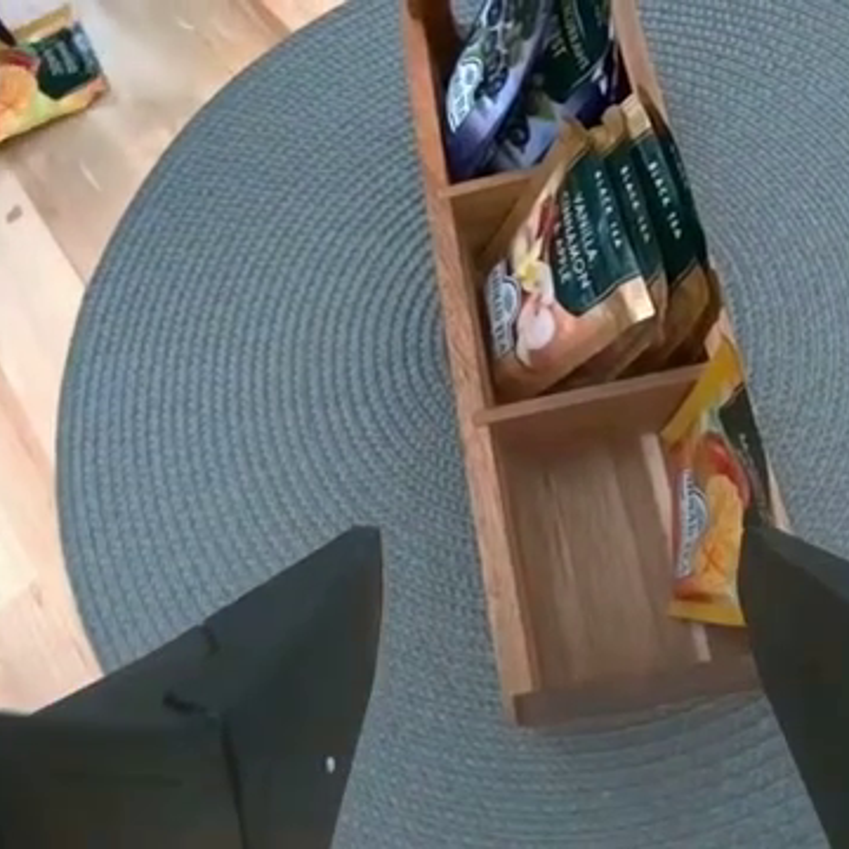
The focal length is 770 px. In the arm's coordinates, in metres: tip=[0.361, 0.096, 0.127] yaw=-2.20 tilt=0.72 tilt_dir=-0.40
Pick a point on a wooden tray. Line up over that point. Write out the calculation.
Wooden tray: at (600, 656)
Going straight down, the gripper lands at: (617, 631)
Gap right in the picture ≈ -0.006 m
Gap up in the picture ≈ -0.008 m
Picture right, in the arm's axes = (cos(yaw), sin(yaw)) = (cos(-2.20), sin(-2.20)) = (-0.589, -0.808)
Picture up, in the arm's axes = (-sin(yaw), cos(yaw)) = (0.808, -0.589)
Move = gap right · picture right + gap up · picture up = -0.006 · (-0.589, -0.808) + (-0.008) · (0.808, -0.589) = (-0.003, 0.010) m
Target = tip + move = (0.361, 0.096) + (-0.003, 0.010) = (0.358, 0.106) m
Length of the move = √((-0.003)² + 0.010²) = 0.010 m
Lined up before the move (within 0.02 m)? 0.010 < 0.02, so yes
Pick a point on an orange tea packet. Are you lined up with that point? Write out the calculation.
Orange tea packet: at (708, 437)
Going straight down, the gripper lands at: (617, 631)
Gap right in the picture ≈ 0.029 m
Gap up in the picture ≈ 0.046 m
Picture right, in the arm's axes = (cos(yaw), sin(yaw)) = (cos(-2.20), sin(-2.20)) = (-0.589, -0.808)
Picture up, in the arm's axes = (-sin(yaw), cos(yaw)) = (0.808, -0.589)
Move = gap right · picture right + gap up · picture up = 0.029 · (-0.589, -0.808) + 0.046 · (0.808, -0.589) = (0.020, -0.051) m
Target = tip + move = (0.361, 0.096) + (0.020, -0.051) = (0.381, 0.045) m
Length of the move = √(0.020² + (-0.051)²) = 0.055 m
Lined up (within 0.02 m)? 0.055 ≥ 0.02, so no
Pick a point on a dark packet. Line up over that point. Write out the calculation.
Dark packet: at (505, 36)
Going straight down, the gripper lands at: (617, 631)
Gap right in the picture ≈ -0.021 m
Gap up in the picture ≈ 0.174 m
Picture right, in the arm's axes = (cos(yaw), sin(yaw)) = (cos(-2.20), sin(-2.20)) = (-0.589, -0.808)
Picture up, in the arm's axes = (-sin(yaw), cos(yaw)) = (0.808, -0.589)
Move = gap right · picture right + gap up · picture up = -0.021 · (-0.589, -0.808) + 0.174 · (0.808, -0.589) = (0.153, -0.086) m
Target = tip + move = (0.361, 0.096) + (0.153, -0.086) = (0.514, 0.010) m
Length of the move = √(0.153² + (-0.086)²) = 0.176 m
Lined up before the move (within 0.02 m)? 0.176 ≥ 0.02, so no
